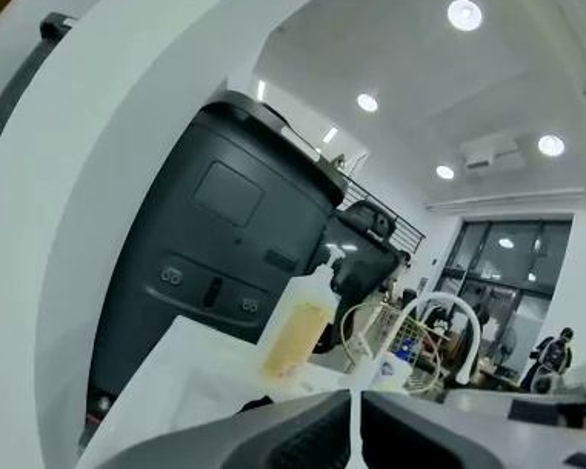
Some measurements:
> Need depth of the spot at (308, 99) from the camera. Give it in feet.
19.9 feet
> Guess how far the spot at (283, 369) is from the lens. Give it in feet.
1.4 feet
> The spot at (505, 271) is how far from the camera? Give it in feet.
13.8 feet
> Estimate the true distance between the spot at (154, 280) and the spot at (528, 216). Give it in feet.
22.8 feet
> Estimate, in the real 3D scene, the distance from the spot at (529, 236) to the spot at (283, 369). Give it in feet.
22.2 feet
> The spot at (528, 216) — depth? Give it in feet.
12.9 feet
> Which of these two is further from the camera: the spot at (529, 236), the spot at (154, 280)?
the spot at (529, 236)
